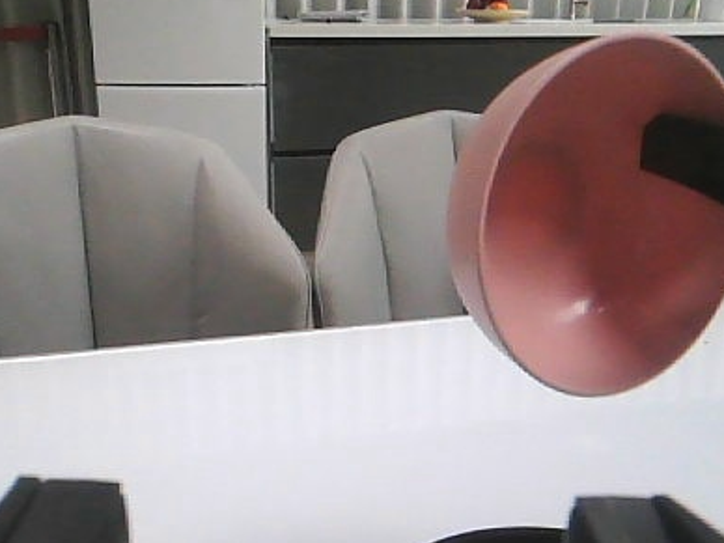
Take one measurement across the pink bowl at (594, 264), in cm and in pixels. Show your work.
Actual size ≈ 12.8 cm
Edge pixels: (590, 41), (603, 392)
Size in the image = √((603 - 590)² + (392 - 41)²) = 351 px
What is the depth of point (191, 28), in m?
3.016
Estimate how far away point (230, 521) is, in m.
0.595
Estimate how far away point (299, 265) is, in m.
1.099
